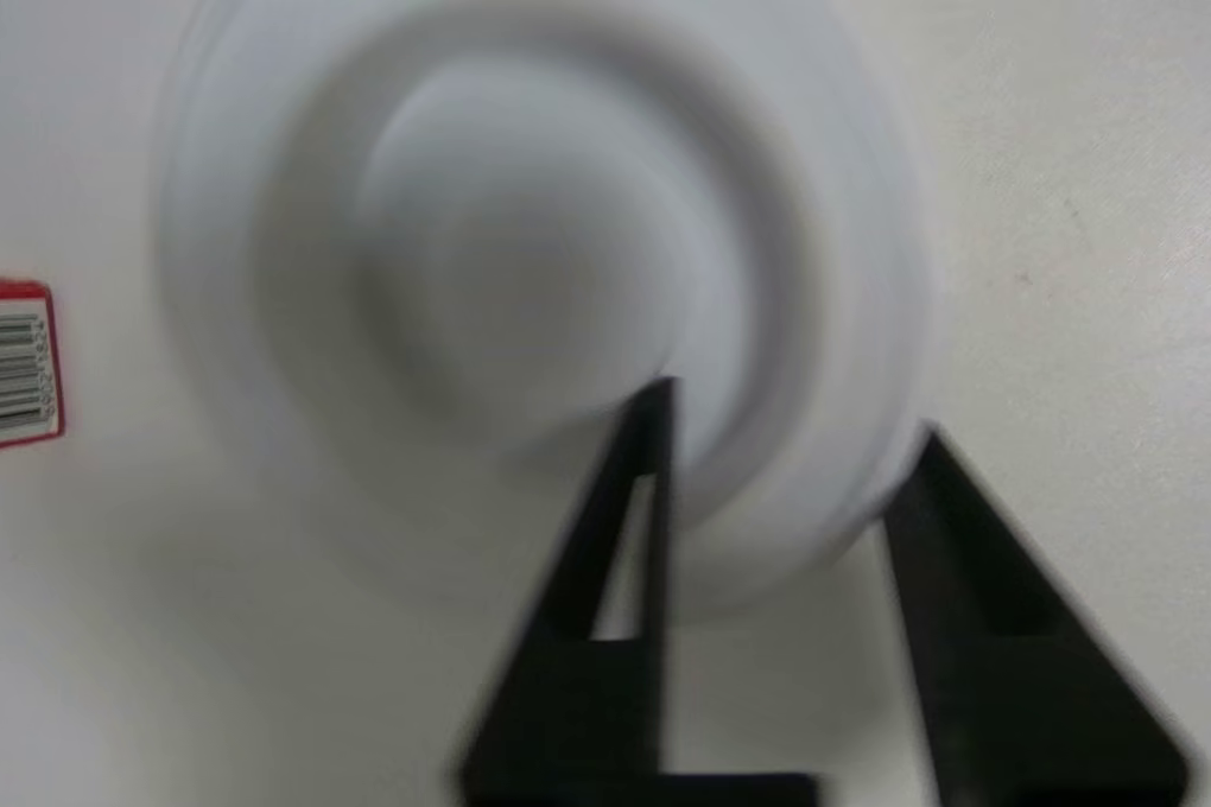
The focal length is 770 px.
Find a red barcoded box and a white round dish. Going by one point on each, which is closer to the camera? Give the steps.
Red barcoded box: pixel (0, 368), depth: about 15.0 cm
White round dish: pixel (521, 260), depth: about 17.6 cm
Comparison: 15.0 < 17.6
Closer to the camera: red barcoded box
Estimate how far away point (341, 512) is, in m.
0.16
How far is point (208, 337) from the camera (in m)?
0.18
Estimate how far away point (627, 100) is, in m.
0.16
